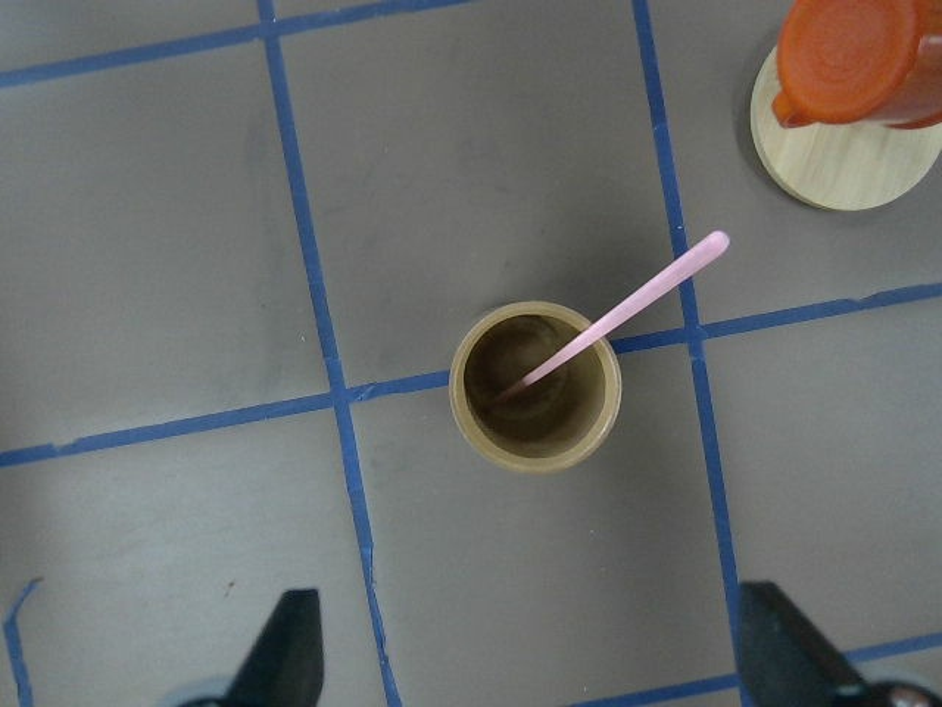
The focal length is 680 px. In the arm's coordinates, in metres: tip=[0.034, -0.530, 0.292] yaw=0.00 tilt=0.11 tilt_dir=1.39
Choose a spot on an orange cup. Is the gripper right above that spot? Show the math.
Orange cup: at (858, 59)
Where the gripper would land: (485, 440)
Error right in the picture ≈ 0.157 m
Error up in the picture ≈ 0.180 m
Picture right, in the arm's axes = (cos(yaw), sin(yaw)) = (cos(0.00), sin(0.00)) = (1.000, 0.000)
Picture up, in the arm's axes = (-sin(yaw), cos(yaw)) = (0.000, 1.000)
Move = error right × picture right + error up × picture up = 0.157 × (1.000, 0.000) + 0.180 × (0.000, 1.000) = (0.157, 0.180) m
New position = tip + move = (0.034, -0.530) + (0.157, 0.180) = (0.191, -0.350) m
Distance to move = √(0.157² + 0.180²) = 0.239 m
Lined up (within 0.02 m)? 0.239 ≥ 0.02, so no
